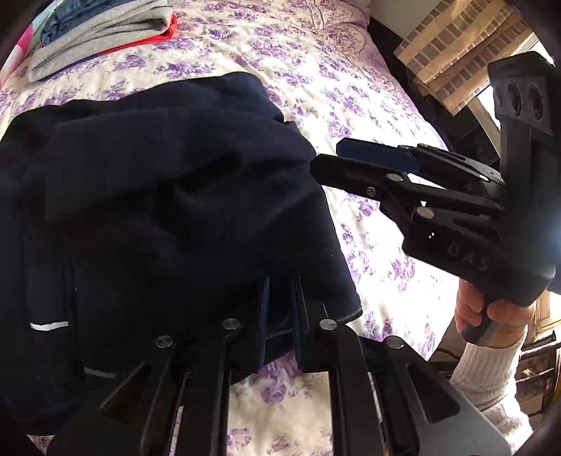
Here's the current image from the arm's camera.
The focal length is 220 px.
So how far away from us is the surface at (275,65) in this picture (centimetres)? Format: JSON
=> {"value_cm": 24.7}
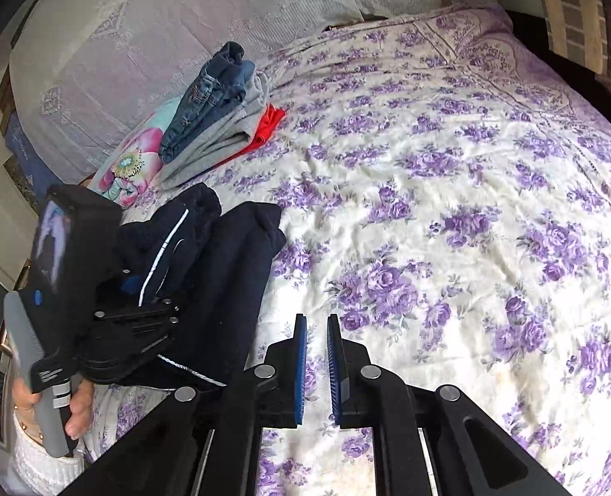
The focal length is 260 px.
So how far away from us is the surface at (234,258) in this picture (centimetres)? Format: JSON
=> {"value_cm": 22.0}
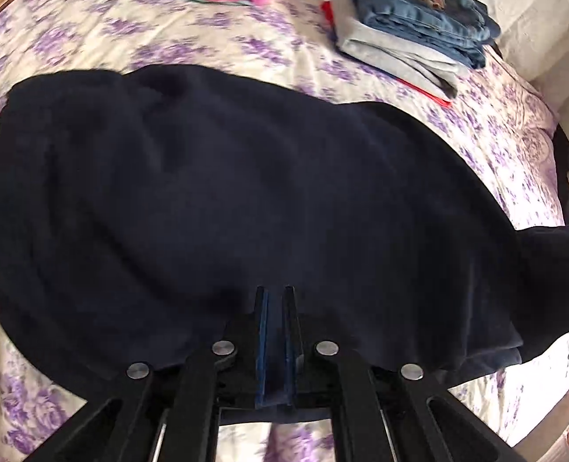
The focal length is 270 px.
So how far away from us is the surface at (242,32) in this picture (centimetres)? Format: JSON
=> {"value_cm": 22.5}
